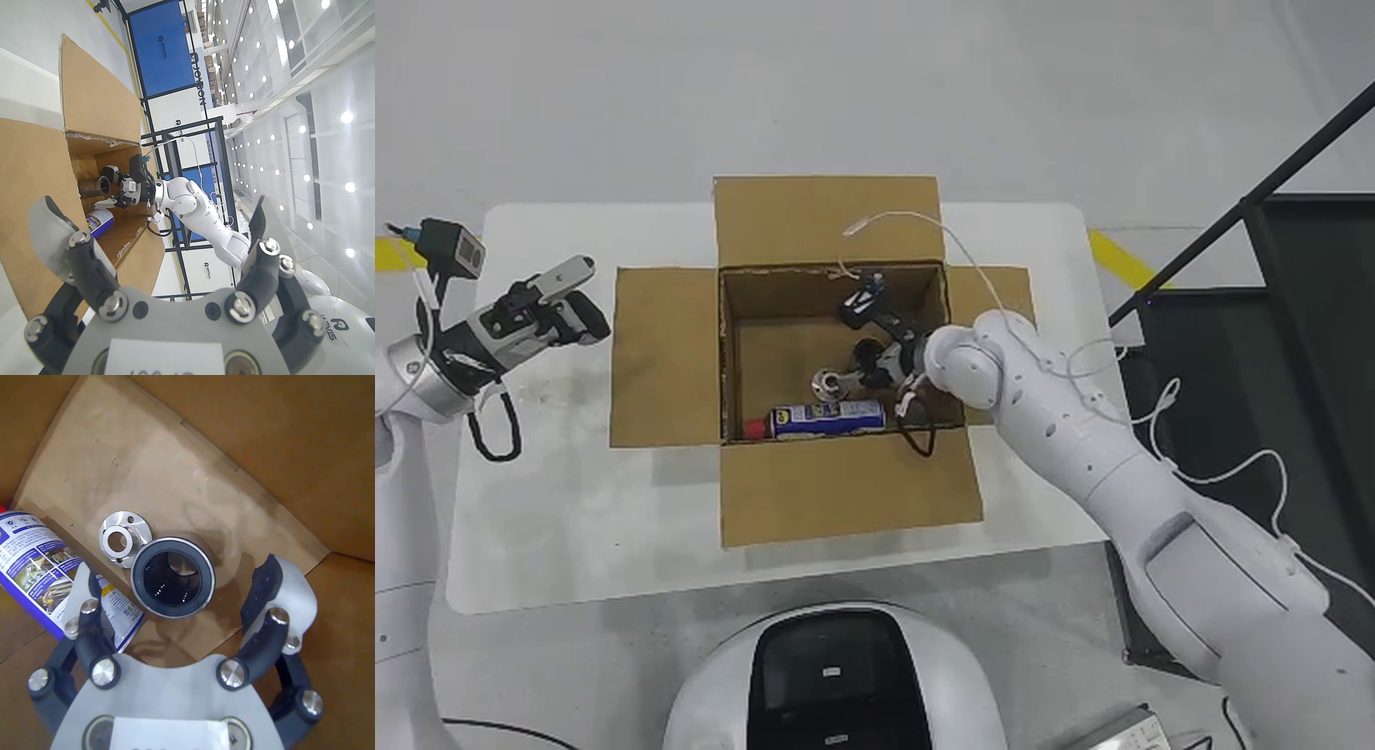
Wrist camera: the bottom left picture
Input: From where the camera stands, is the surface at (164,661) or the brown cardboard box at (309,428) closer?
(A) the surface at (164,661) (B) the brown cardboard box at (309,428)
Output: (B) the brown cardboard box at (309,428)
Input: I want to know how far the surface at (210,616) is from the brown cardboard box at (309,428).
(A) 27.4 centimeters (B) 16.1 centimeters
Output: (B) 16.1 centimeters
Input: How far off is the surface at (210,616) from whoever took this picture?
(A) 34.8 centimeters (B) 17.8 centimeters
Output: (B) 17.8 centimeters
Input: For the log: distance between the surface at (164,661) and the surface at (137,716)?
(A) 1.8 centimeters (B) 7.9 centimeters (C) 3.8 centimeters (D) 16.3 centimeters
Output: (D) 16.3 centimeters
Input: Of the surface at (114,618) and the surface at (137,716), which sits deeper in the scene?
(A) the surface at (137,716) (B) the surface at (114,618)
Output: (B) the surface at (114,618)
